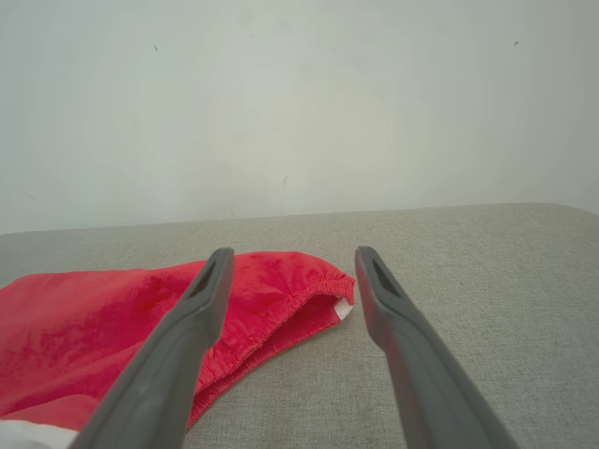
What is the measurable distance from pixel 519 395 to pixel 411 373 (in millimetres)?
183

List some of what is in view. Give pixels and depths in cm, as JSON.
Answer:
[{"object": "red garment", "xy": [92, 337], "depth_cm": 22.2}]

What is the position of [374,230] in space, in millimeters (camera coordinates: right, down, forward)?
(92, 7, 376)

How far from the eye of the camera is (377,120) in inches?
19.97

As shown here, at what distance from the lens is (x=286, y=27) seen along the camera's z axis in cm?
45.6

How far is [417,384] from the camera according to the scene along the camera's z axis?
63mm

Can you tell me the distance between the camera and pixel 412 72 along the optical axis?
1.535 ft

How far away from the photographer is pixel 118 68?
507mm

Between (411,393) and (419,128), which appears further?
(419,128)

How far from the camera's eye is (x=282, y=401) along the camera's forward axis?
0.199 meters

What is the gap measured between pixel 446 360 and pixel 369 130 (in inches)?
19.55

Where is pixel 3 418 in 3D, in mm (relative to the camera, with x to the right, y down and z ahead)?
(-167, 110, 165)

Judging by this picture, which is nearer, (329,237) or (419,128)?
(329,237)

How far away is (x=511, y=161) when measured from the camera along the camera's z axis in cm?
51.4

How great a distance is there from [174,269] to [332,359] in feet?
0.443

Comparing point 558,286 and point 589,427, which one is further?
point 558,286

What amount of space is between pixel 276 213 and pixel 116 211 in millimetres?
337

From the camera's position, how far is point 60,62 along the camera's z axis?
510 millimetres
